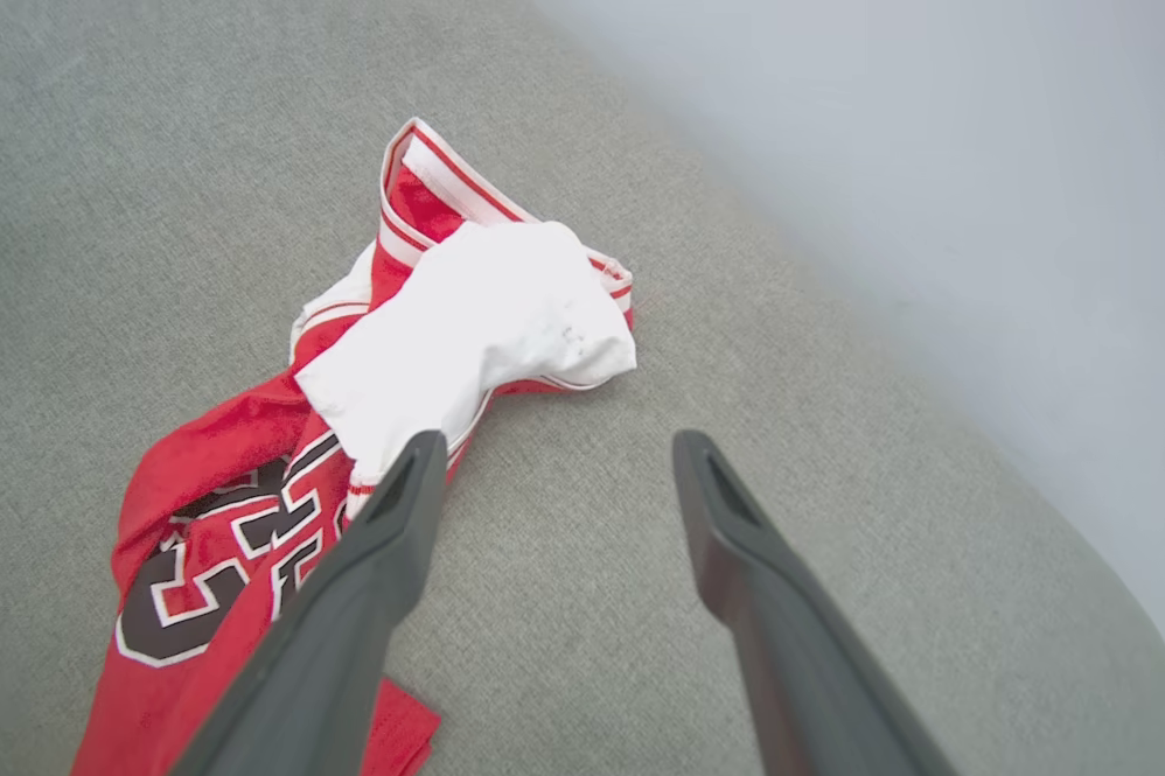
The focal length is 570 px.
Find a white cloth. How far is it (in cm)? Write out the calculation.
Position in the image: (499, 316)
Edge pixels: (312, 405), (595, 274)
Span in the image = √((595 - 312)² + (405 - 274)²) = 312 px
Real span ≈ 13.3 cm
Depth = focal length × real span / span in the image = 570 × 13.3 / 312 = 24.3 cm
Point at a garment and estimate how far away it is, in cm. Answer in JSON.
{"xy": [244, 497], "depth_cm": 23.0}
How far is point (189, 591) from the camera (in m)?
0.214
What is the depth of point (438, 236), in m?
0.277
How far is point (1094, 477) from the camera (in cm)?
49.6
